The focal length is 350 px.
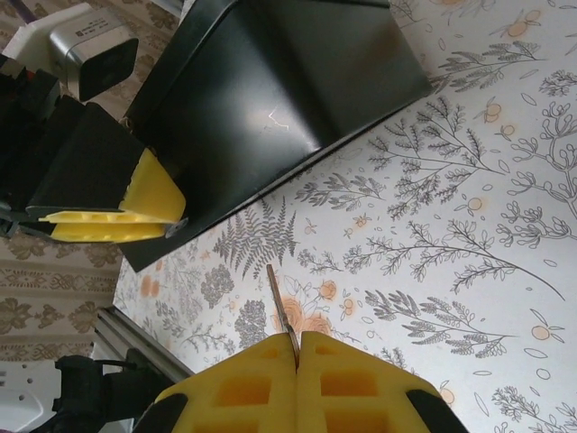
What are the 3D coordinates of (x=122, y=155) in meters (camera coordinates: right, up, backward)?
(-0.082, 0.029, -0.170)

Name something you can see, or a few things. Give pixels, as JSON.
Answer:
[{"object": "slim dark metal key", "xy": [282, 315]}]

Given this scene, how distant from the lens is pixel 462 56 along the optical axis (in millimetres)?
276

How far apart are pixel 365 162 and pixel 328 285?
0.118 metres

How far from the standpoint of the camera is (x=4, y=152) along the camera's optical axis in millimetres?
147

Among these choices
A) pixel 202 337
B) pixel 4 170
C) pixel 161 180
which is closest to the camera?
pixel 4 170

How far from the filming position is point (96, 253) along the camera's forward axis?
754 millimetres

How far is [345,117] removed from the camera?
0.157m

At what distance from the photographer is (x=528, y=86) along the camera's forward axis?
23.7 cm

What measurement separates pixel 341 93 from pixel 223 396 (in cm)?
13.5

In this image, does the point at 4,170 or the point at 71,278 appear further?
the point at 71,278

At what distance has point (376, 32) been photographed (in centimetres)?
21.1

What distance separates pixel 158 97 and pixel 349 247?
0.201 meters

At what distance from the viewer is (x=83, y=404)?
0.422 metres

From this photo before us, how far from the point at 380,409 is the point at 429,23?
0.333m

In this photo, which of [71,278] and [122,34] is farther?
[71,278]

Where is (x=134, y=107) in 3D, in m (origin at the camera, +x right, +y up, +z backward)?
(-0.094, 0.065, -0.211)

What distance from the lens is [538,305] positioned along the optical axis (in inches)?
8.24
